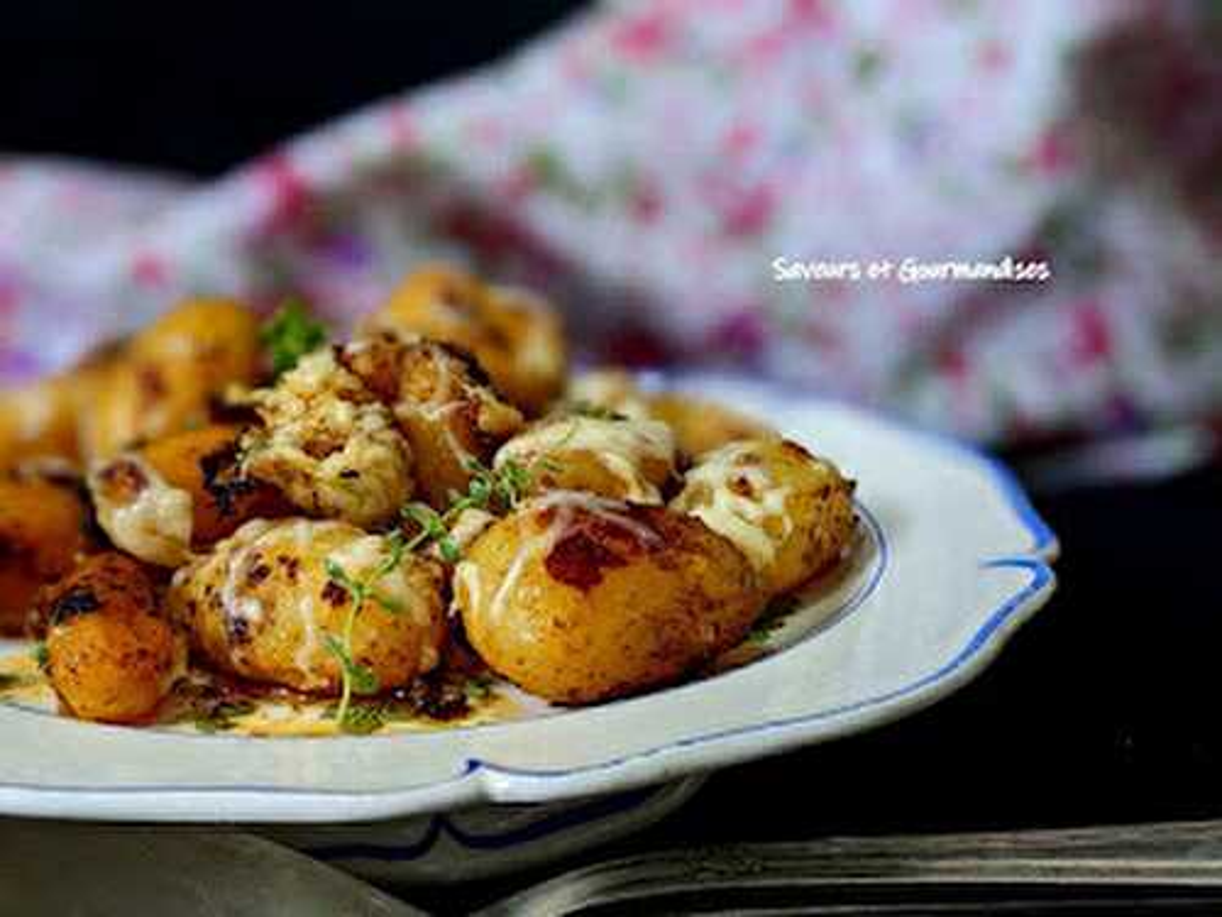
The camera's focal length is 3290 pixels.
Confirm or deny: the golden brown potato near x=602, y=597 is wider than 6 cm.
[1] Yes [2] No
2
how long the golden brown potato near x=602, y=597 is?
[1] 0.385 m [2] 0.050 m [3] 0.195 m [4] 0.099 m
2
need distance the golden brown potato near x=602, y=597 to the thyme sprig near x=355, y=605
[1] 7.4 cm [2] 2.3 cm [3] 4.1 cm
3
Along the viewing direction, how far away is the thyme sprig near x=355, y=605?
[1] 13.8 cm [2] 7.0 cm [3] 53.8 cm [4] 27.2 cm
3
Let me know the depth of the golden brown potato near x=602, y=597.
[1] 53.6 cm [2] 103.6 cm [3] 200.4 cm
1
